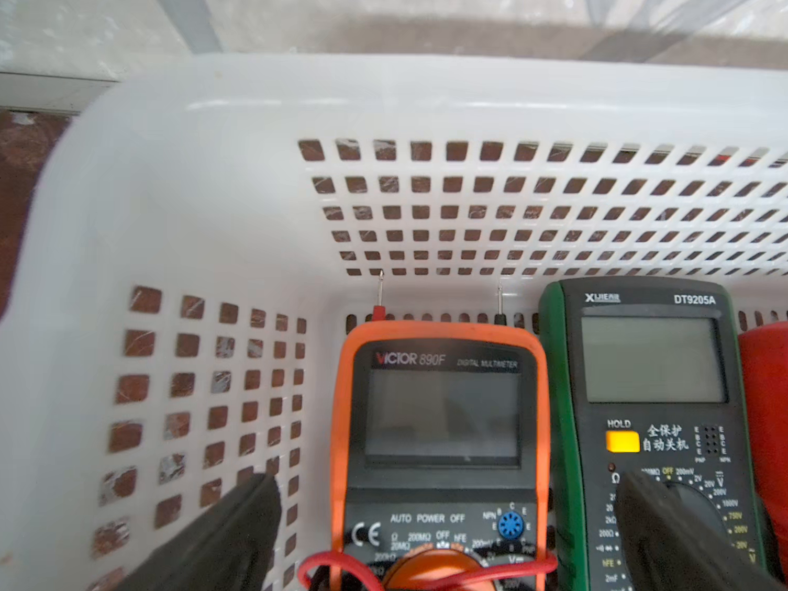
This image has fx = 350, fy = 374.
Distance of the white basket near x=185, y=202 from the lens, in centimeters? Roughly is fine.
9 centimeters
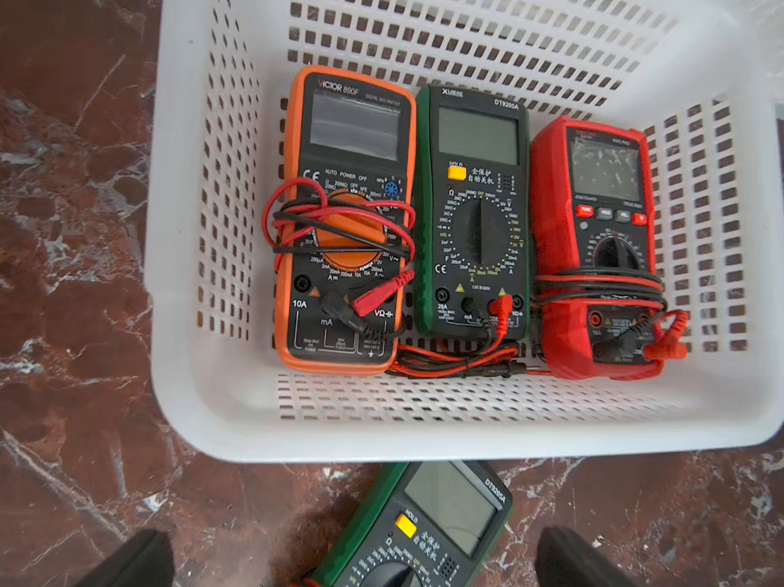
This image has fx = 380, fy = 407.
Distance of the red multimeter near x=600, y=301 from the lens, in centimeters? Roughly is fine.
24 centimeters
